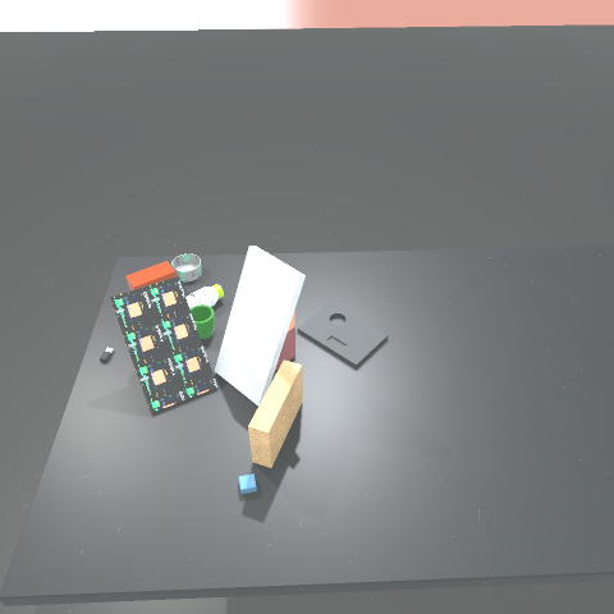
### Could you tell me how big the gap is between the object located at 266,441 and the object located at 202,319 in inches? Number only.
8.3

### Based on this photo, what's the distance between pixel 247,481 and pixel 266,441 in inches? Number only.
2.9

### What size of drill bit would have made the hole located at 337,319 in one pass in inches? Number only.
1.3

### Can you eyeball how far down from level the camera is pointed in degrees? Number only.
43

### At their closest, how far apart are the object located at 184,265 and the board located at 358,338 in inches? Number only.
11.1

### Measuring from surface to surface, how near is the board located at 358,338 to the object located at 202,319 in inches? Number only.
6.5

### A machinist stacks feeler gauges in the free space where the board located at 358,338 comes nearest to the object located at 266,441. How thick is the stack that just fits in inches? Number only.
4.9

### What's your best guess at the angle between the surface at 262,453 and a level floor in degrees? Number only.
90

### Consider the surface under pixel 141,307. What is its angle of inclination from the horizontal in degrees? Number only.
44

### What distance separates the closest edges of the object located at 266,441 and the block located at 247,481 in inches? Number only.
1.0

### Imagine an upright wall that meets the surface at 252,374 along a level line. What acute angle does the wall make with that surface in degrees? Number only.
26

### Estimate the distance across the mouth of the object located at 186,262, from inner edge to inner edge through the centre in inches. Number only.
2.5

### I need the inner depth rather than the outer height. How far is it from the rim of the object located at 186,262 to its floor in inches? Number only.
0.9

